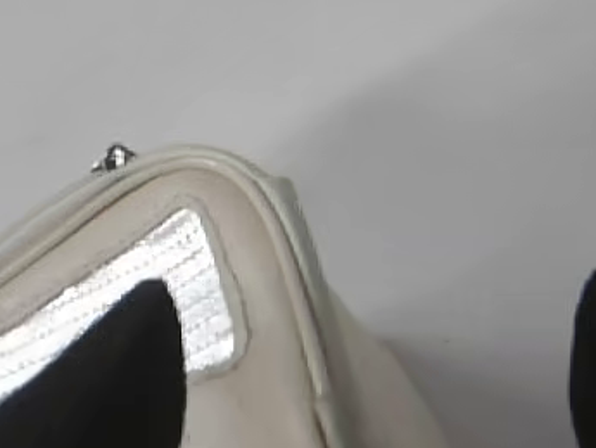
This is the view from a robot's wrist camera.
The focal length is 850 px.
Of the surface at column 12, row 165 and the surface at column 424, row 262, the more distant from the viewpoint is the surface at column 12, row 165.
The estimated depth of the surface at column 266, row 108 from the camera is 35.0 centimeters.
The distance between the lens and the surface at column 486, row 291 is 28.6 centimeters.
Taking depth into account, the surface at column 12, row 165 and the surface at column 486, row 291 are 22.1 centimeters apart.
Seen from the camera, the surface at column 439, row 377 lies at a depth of 28.3 centimeters.
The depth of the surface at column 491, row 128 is 30.7 centimeters.
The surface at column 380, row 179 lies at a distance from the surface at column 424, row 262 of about 3.8 centimeters.
